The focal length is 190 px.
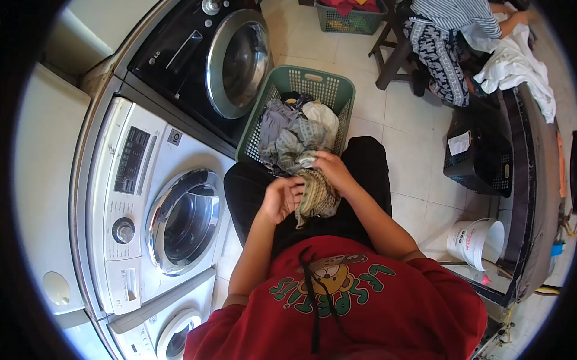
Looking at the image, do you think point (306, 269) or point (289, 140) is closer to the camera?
point (306, 269)

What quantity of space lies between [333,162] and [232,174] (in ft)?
1.180

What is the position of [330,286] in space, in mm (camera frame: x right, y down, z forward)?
(53, 143, 213)

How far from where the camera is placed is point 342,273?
225mm

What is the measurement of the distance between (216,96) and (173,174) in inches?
11.84

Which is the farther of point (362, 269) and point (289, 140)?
point (289, 140)

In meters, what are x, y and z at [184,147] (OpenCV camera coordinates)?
(-0.314, -0.092, 0.490)

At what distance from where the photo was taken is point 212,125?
677 millimetres

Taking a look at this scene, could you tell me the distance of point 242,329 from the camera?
6.52 inches

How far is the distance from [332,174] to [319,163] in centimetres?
3.9

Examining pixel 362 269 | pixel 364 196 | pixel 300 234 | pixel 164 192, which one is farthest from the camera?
pixel 164 192

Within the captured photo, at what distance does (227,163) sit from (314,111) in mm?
495

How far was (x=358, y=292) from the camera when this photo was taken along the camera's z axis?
0.605 ft

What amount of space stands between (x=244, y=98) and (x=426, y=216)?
4.099 ft

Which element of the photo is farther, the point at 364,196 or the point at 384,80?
the point at 384,80

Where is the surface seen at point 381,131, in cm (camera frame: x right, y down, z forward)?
(55.7, -29.0, 99.7)

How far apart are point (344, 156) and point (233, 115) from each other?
483 mm

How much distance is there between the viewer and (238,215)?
1.802 ft

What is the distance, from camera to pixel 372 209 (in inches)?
13.38

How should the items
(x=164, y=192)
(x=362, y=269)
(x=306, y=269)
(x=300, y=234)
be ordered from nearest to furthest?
(x=362, y=269) → (x=306, y=269) → (x=300, y=234) → (x=164, y=192)

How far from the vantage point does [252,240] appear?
366mm

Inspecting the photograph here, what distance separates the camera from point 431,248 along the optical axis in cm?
89.4

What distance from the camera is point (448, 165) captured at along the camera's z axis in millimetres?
872
